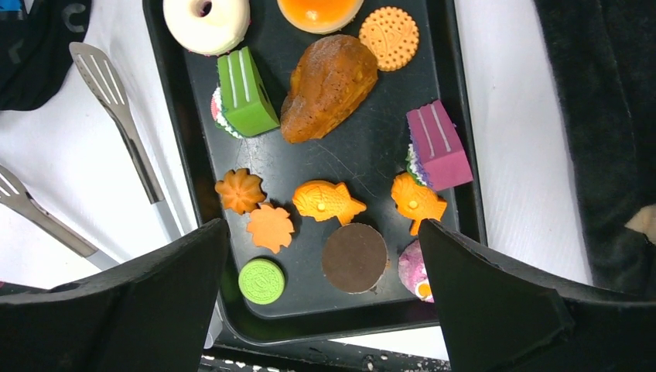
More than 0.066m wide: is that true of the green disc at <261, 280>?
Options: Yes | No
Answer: No
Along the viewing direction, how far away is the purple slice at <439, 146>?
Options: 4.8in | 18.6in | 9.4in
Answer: 9.4in
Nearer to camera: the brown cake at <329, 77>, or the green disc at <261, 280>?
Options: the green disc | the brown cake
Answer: the brown cake
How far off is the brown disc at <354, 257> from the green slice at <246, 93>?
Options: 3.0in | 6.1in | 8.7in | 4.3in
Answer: 6.1in
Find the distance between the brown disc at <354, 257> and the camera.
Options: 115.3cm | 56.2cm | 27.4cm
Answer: 27.4cm
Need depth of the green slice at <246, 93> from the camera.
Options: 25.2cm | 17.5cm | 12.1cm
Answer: 25.2cm
